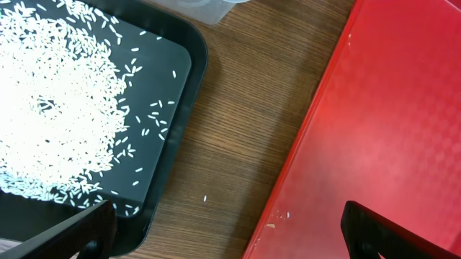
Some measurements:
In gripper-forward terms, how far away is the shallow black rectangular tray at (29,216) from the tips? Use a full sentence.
The forward offset of the shallow black rectangular tray at (29,216) from the gripper's fingertips along the gripper's axis is 6.6 cm.
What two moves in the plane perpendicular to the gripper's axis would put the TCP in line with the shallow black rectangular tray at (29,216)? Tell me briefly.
You'd move 16.2 cm to the left and 7.2 cm down.
